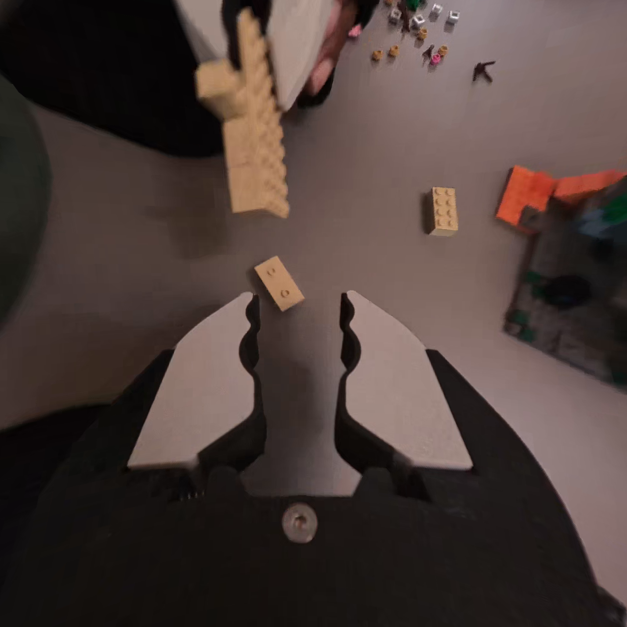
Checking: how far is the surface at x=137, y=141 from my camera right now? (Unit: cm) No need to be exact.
20 cm

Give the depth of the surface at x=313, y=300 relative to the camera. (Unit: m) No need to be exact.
0.19 m

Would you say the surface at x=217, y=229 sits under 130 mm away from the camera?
no

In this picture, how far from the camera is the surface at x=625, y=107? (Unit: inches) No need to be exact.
11 in

